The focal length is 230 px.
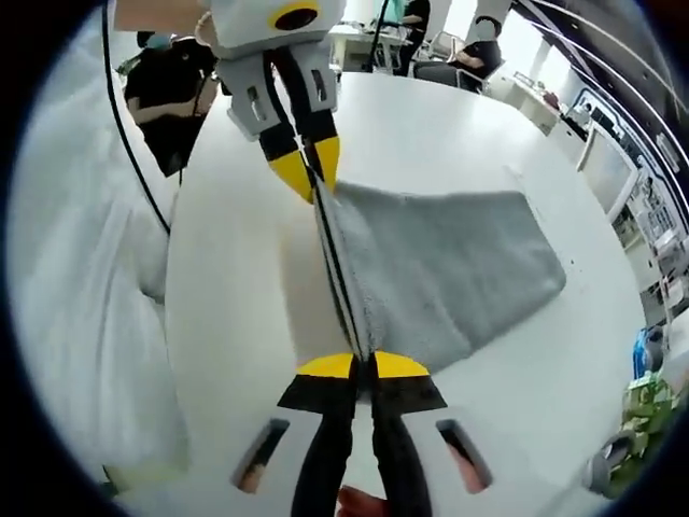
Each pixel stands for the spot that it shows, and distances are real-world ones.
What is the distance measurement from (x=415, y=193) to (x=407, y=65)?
8.292 ft

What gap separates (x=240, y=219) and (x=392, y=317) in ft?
0.61

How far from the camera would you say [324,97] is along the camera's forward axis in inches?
5.50

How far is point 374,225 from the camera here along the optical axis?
9.33 inches

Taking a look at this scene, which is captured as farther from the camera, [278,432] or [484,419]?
[484,419]

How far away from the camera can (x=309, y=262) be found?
21.1 cm

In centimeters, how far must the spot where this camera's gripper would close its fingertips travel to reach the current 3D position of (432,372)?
8.7

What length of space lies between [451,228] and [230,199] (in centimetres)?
26.2

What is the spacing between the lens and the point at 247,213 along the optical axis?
229 mm

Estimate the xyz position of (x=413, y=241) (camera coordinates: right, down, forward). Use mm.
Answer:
(59, -11, 232)

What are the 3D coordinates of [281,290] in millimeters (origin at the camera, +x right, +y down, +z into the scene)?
(-68, 34, 195)

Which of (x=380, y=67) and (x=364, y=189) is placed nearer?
(x=364, y=189)

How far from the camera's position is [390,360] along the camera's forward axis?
0.10m

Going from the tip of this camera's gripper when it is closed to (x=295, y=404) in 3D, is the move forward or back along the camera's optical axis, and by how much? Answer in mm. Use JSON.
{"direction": "back", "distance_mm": 68}

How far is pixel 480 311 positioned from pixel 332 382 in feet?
0.61

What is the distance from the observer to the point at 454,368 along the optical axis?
0.18 metres

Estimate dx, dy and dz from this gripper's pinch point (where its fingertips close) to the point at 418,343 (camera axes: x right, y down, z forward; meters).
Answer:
(0.042, 0.024, 0.054)

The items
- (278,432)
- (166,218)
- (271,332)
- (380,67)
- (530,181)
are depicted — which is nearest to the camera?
(278,432)

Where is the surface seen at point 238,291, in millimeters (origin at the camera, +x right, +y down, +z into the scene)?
(-109, 36, 188)

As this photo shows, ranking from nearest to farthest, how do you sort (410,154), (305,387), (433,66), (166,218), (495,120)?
(305,387)
(166,218)
(410,154)
(495,120)
(433,66)

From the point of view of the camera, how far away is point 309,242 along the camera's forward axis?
221mm

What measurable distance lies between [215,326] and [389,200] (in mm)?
224

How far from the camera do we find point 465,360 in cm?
18.0

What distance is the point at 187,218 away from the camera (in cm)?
21.6

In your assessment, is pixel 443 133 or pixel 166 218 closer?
pixel 166 218

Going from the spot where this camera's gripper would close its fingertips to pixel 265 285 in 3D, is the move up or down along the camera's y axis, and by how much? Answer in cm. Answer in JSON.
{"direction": "up", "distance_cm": 2.4}

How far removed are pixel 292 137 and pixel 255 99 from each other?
40 mm
